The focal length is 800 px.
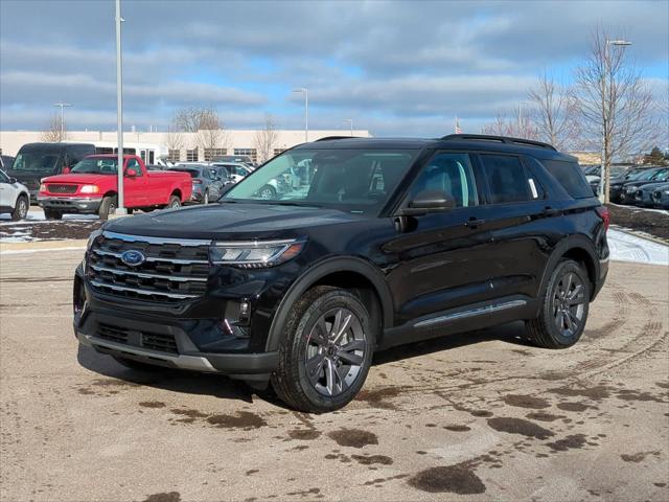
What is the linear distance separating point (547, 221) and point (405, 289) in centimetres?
203

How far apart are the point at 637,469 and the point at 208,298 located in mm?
2585

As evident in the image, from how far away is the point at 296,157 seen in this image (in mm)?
6645

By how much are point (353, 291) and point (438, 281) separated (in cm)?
77

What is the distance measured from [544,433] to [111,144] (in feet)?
143

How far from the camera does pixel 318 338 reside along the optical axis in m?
5.07

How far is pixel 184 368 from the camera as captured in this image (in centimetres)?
482

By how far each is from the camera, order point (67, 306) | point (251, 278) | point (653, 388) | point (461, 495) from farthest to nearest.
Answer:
point (67, 306), point (653, 388), point (251, 278), point (461, 495)

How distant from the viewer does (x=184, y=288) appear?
4.80 metres

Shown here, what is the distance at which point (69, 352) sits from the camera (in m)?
6.75

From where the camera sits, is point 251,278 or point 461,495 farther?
point 251,278

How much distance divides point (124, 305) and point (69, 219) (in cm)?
1862

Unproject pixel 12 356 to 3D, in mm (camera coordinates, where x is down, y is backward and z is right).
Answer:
(862, -6602, -2647)

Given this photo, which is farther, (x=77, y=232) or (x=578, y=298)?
(x=77, y=232)

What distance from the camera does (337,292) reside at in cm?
512

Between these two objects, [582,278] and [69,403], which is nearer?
[69,403]

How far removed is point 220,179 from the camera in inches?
1324

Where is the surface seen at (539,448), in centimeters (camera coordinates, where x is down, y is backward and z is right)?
(114, -467, 119)

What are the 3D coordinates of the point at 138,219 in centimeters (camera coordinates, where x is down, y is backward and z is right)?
(-22, -549, -134)

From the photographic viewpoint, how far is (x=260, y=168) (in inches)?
271

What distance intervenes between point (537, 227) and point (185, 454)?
3755mm

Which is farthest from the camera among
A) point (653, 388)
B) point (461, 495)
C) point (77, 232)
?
point (77, 232)

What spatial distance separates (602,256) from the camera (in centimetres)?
772
